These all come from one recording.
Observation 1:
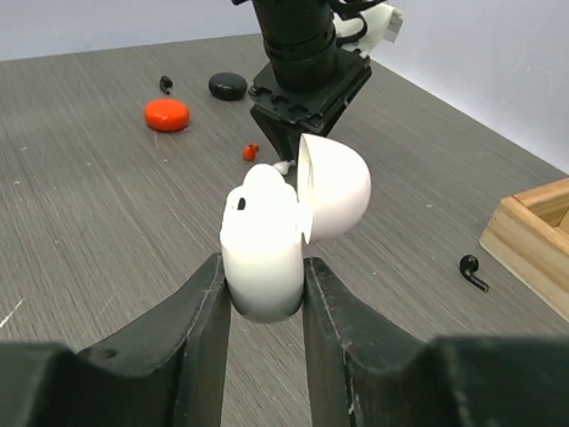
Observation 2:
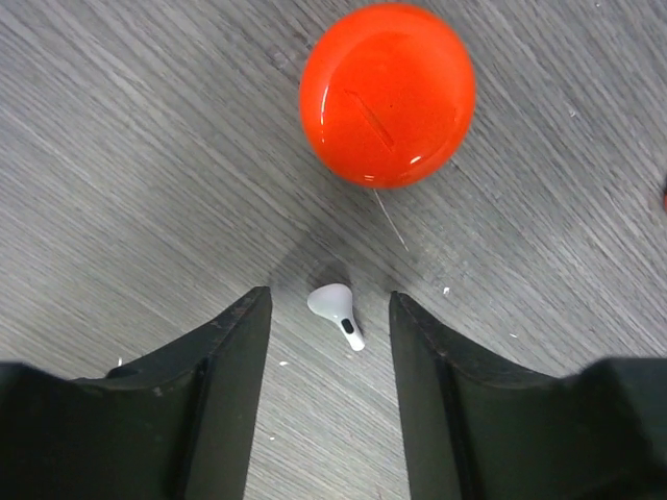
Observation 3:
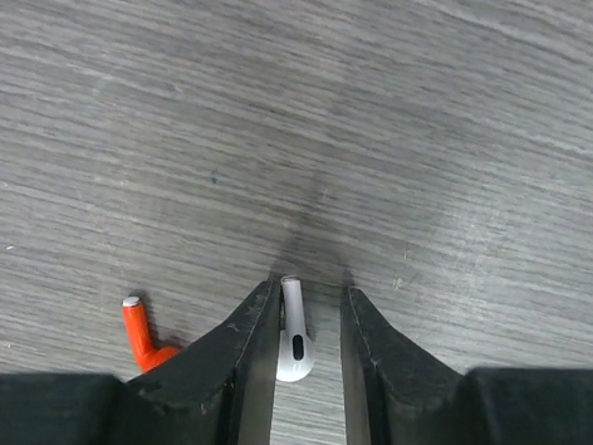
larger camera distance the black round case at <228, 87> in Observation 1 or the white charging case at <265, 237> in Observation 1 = The black round case
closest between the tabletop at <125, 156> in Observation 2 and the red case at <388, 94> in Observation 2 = The red case
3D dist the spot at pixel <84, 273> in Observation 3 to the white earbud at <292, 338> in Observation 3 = 6.5 cm
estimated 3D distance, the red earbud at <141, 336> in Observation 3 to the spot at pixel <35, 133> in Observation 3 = 6.4 cm
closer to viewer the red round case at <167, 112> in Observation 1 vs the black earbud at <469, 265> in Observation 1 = The black earbud
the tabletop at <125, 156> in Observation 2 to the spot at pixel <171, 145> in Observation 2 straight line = 1.6 cm
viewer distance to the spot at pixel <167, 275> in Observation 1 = 36.3 cm
